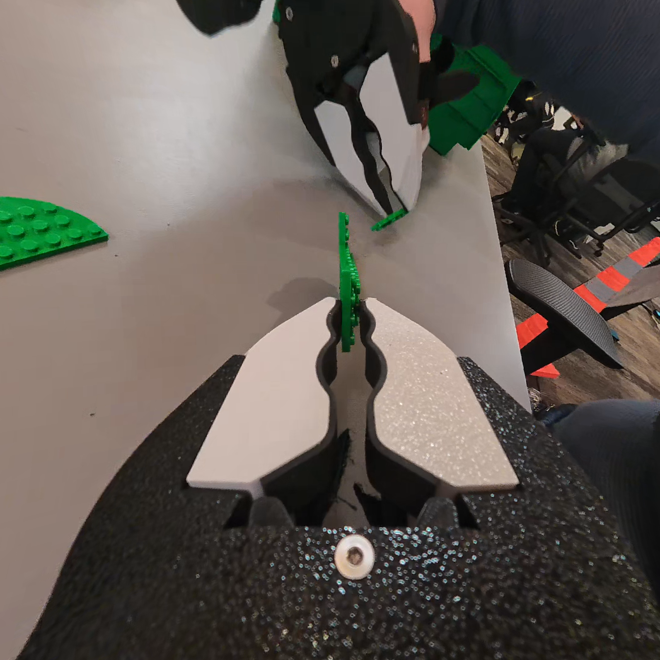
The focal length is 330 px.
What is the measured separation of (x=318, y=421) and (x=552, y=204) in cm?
272.4

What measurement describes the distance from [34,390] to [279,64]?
370 mm

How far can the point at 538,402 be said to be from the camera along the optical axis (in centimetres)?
144.0

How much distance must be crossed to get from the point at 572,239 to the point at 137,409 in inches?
150.62

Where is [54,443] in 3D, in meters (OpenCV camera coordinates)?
(-0.090, 0.038, 0.118)

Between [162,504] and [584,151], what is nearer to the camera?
[162,504]

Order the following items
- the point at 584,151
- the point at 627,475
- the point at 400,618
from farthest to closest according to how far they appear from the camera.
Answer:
the point at 584,151, the point at 627,475, the point at 400,618

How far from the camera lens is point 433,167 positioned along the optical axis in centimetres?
41.2

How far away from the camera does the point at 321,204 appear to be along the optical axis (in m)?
0.257

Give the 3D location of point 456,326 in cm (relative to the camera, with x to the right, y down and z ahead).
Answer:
(10.3, -0.3, 26.2)

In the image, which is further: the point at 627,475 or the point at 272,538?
the point at 627,475

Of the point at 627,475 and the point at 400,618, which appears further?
the point at 627,475

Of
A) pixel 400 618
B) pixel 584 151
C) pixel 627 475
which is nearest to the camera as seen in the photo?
pixel 400 618

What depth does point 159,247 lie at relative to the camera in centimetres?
17.3

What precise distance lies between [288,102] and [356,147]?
0.406 ft

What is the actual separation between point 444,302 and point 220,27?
22.0 centimetres

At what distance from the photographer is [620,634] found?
0.140 feet

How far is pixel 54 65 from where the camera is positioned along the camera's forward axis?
20.0 cm

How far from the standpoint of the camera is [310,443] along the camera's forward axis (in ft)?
0.234

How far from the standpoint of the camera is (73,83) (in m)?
0.201

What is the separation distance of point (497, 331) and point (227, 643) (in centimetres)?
29.8

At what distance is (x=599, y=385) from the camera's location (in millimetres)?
1914

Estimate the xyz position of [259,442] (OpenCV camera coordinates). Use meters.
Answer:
(-0.014, 0.024, 0.072)
